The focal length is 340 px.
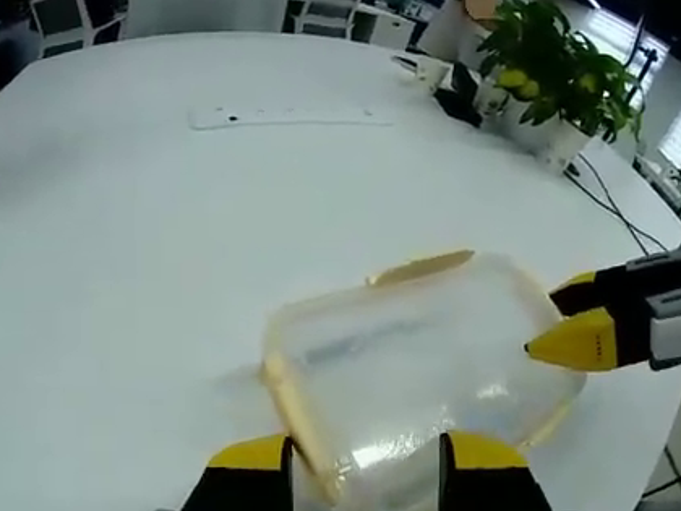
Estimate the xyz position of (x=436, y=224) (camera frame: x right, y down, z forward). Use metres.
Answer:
(0.097, -0.032, 0.339)

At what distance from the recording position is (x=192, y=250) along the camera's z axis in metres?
0.242

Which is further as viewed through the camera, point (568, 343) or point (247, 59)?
point (247, 59)

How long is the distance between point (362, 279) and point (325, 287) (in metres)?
0.031

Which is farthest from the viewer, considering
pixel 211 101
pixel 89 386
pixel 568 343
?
pixel 211 101

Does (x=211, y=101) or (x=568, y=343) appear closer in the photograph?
(x=568, y=343)

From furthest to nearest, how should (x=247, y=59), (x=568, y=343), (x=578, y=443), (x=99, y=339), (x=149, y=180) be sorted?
(x=247, y=59)
(x=149, y=180)
(x=578, y=443)
(x=99, y=339)
(x=568, y=343)

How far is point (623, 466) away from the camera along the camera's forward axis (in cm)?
18.3

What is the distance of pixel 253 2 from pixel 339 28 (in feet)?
7.577

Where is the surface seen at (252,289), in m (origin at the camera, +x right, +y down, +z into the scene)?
(-0.061, 0.023, 0.232)

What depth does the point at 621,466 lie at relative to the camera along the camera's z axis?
183 millimetres

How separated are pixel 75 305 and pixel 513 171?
23.44 inches

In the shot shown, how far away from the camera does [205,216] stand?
269 mm

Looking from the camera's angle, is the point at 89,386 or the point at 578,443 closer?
the point at 89,386

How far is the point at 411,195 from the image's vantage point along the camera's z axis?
0.362 m

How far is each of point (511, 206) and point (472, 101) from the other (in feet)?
1.310

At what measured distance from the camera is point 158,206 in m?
0.263

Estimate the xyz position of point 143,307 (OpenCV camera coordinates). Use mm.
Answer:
(-132, 32, 200)

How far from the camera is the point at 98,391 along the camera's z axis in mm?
153

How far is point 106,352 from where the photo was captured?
0.171 m

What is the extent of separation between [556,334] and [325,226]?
8.07 inches

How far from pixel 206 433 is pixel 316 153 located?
0.306 m

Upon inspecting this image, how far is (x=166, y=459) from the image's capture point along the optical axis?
0.142m
